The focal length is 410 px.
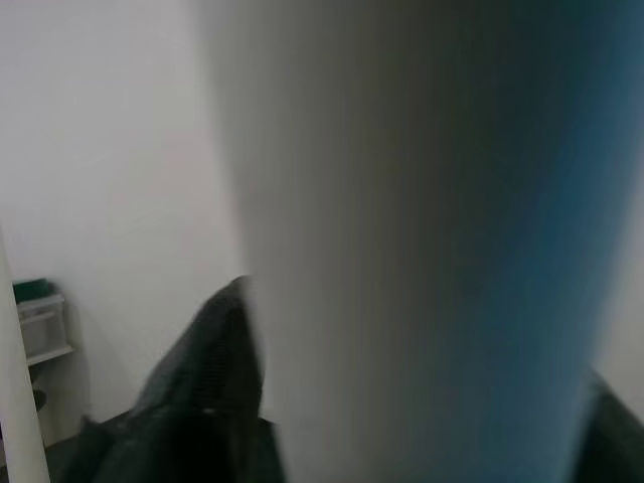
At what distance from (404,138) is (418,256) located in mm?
16

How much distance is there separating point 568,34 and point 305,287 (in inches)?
2.23

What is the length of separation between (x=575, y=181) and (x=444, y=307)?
30mm

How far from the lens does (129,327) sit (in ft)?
2.73

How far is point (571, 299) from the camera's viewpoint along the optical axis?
0.06 metres

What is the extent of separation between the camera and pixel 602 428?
0.06 m

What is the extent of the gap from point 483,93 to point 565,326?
36 mm

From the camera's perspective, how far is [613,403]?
6.0cm

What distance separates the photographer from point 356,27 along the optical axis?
0.187ft

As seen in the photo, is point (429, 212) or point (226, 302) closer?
point (429, 212)

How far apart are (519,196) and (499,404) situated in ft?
0.10

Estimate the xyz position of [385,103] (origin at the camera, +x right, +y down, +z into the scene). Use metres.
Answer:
(0.008, -0.019, 0.055)

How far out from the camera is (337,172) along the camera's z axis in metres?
0.07

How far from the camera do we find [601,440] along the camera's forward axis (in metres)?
0.06

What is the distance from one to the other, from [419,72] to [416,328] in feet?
0.11

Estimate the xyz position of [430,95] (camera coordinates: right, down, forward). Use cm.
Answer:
(1.4, -1.9, 5.3)

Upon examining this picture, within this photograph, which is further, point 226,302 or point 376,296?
point 226,302

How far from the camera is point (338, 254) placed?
2.36 inches

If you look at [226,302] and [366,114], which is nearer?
[366,114]

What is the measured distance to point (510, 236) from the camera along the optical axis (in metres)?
0.05

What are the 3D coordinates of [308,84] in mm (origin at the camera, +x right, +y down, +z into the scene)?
(-3, -31, 80)
